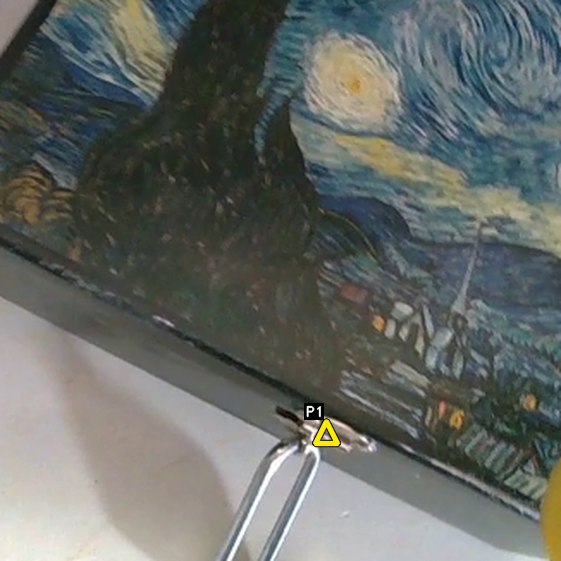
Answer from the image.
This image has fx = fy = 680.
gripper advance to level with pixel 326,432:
0.072m
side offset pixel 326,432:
0.035m to the right
